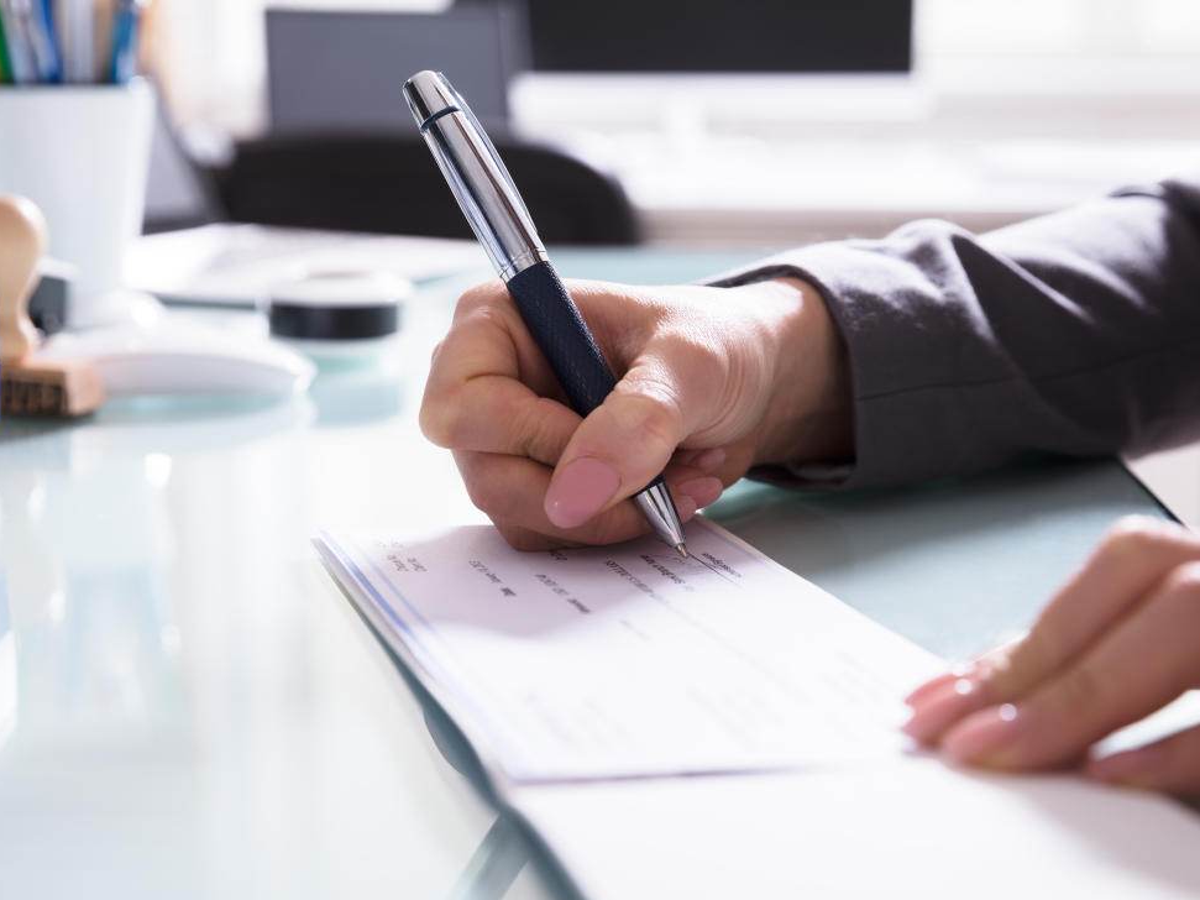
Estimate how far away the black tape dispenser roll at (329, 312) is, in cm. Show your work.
Opposite edges: (266, 306), (405, 306)
Physical size ≈ 7.9 cm
Apparent size = 405 − 266 = 139 px
Focal length ≈ 1420 px
Depth = focal length × physical size / apparent size = 1420 × 7.9 / 139 = 80.7 cm
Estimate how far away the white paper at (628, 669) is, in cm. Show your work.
Opposite edges: (318, 544), (939, 669)
Physical size ≈ 17.0 cm
Apparent size = √((939 − 318)² + (669 − 544)²) = 633 px
Depth = focal length × physical size / apparent size = 1420 × 17.0 / 633 = 38.1 cm
